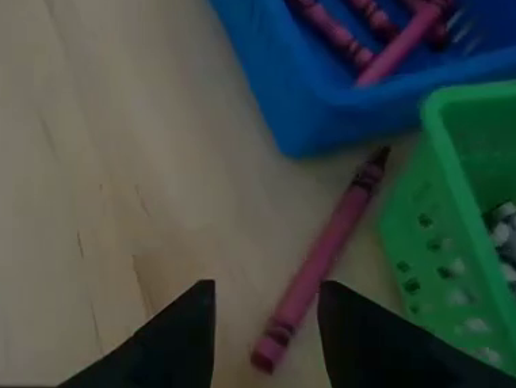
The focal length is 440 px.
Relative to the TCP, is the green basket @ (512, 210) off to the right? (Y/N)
Y

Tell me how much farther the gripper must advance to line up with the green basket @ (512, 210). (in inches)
1.9 in.

